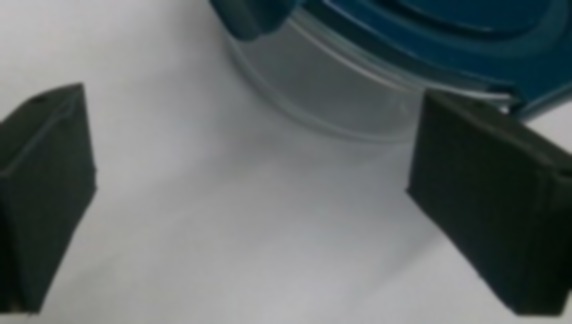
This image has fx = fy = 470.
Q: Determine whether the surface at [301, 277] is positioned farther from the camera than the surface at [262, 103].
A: no
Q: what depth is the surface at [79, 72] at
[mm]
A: approx. 167 millimetres
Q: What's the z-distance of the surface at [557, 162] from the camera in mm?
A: approx. 83 millimetres
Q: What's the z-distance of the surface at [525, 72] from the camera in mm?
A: approx. 153 millimetres
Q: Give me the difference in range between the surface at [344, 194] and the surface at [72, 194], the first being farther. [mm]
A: approx. 99 millimetres
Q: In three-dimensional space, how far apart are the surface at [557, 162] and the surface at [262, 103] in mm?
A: approx. 126 millimetres
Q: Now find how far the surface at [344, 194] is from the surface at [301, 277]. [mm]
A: approx. 39 millimetres
